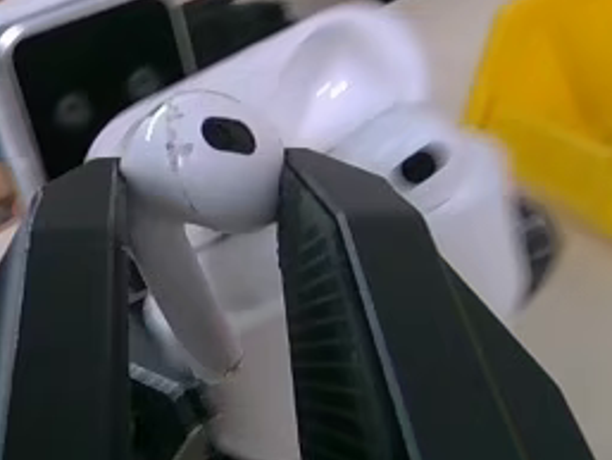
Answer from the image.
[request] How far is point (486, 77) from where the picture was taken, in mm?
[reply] 442
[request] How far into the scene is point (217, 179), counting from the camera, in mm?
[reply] 97
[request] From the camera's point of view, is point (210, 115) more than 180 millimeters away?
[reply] No
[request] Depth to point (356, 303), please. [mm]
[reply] 73
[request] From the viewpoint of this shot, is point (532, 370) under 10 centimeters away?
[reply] Yes
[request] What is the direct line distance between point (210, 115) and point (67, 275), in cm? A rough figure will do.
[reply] 4
